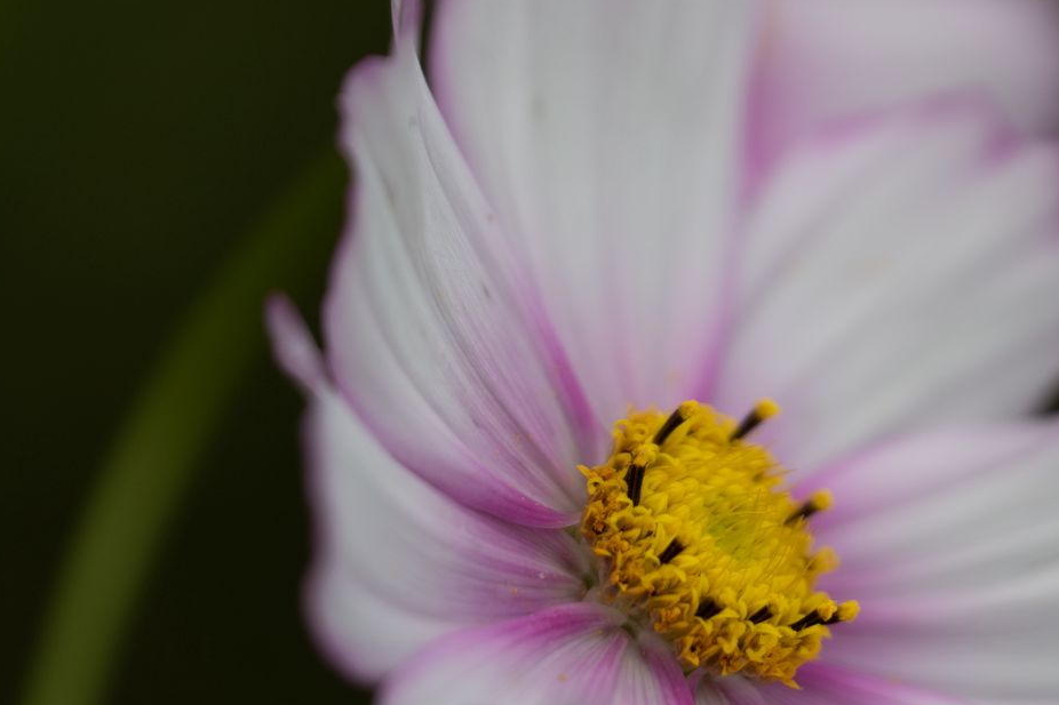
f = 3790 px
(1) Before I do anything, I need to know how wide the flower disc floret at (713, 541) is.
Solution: 1.5 centimetres.
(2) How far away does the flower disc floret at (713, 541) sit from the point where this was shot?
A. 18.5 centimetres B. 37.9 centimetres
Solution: A
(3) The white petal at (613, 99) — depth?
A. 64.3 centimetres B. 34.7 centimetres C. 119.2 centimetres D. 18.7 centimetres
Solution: D
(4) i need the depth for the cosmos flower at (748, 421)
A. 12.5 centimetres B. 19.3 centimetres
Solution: B
